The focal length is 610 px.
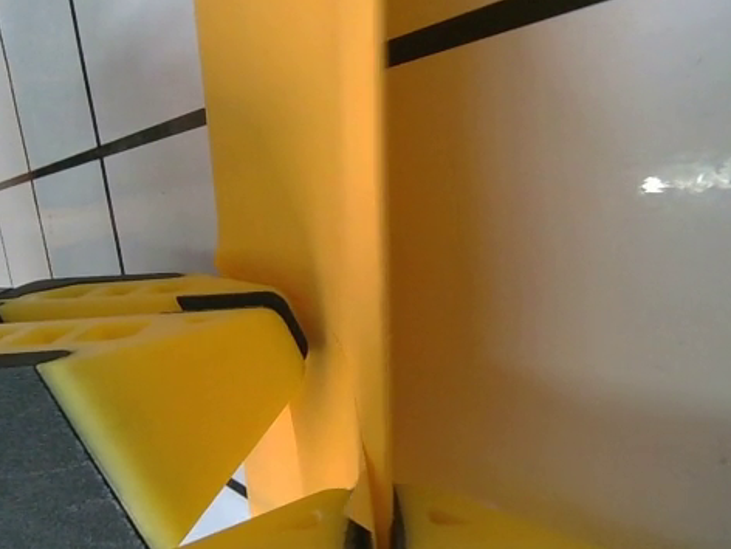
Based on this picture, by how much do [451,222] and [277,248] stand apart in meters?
0.048

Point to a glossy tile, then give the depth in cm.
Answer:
(727, 182), 6.4 cm

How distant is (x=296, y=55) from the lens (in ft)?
0.369

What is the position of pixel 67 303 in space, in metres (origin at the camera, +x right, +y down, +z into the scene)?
(-0.061, 0.006, 0.124)

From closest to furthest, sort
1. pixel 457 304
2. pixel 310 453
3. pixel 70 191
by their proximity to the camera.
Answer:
pixel 457 304 → pixel 310 453 → pixel 70 191

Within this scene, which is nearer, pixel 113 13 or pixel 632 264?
pixel 632 264

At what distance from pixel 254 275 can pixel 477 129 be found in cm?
7.0

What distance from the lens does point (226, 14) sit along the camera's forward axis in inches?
5.03

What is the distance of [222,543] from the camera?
71 millimetres

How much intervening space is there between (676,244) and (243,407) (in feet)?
0.232

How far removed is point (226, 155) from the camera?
13.9 cm

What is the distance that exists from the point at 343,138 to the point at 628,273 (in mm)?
54

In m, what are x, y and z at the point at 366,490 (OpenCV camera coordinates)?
(0.000, 0.031, 0.088)

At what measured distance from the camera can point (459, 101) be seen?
88 millimetres

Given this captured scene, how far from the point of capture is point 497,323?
9.0cm

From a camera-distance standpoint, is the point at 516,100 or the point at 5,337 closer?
the point at 516,100

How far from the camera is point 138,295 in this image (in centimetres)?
12.7

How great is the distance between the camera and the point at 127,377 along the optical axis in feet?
0.296
